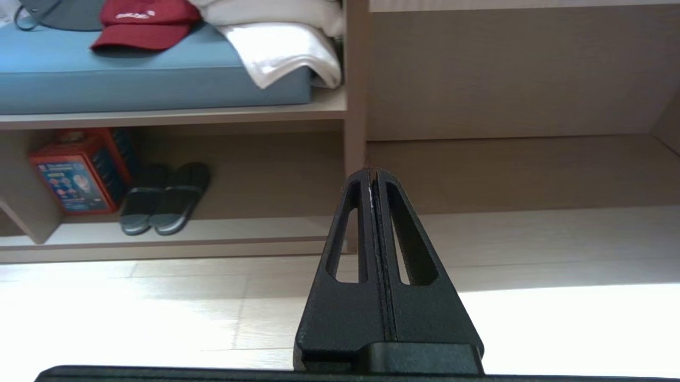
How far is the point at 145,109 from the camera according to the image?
2.173 ft

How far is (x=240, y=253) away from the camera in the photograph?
92.0 centimetres

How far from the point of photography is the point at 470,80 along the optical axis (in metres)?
1.164

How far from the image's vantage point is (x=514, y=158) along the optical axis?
47.86 inches

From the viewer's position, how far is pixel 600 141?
4.154ft

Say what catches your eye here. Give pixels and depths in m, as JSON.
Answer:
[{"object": "pale tiled floor", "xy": [160, 297], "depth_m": 0.842}]

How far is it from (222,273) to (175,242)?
144mm

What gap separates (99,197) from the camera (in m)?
0.914

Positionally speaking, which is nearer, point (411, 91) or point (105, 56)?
point (105, 56)

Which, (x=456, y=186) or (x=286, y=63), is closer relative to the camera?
(x=286, y=63)

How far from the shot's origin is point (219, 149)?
1.172m

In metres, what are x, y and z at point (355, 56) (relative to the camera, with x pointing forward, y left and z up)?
(0.588, -0.022, 0.233)

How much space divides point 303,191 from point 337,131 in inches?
12.40

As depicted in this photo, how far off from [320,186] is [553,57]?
872mm

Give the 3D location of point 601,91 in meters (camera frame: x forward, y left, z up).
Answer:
(1.199, -0.907, 0.354)

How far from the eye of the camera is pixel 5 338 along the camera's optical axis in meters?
0.767

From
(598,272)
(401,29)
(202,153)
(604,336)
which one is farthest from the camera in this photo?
(202,153)

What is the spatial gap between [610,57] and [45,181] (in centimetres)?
170.7
